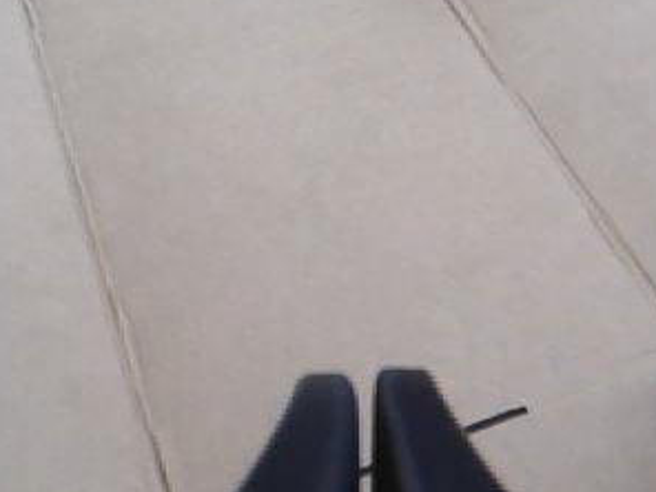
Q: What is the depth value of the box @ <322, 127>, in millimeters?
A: 435 millimetres
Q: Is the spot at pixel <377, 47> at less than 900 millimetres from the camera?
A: yes
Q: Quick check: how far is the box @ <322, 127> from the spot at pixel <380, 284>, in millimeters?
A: 78 millimetres
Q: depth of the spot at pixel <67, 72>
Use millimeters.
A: 462 millimetres
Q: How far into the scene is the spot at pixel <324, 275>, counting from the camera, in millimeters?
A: 395 millimetres
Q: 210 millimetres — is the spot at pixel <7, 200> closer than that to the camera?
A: no
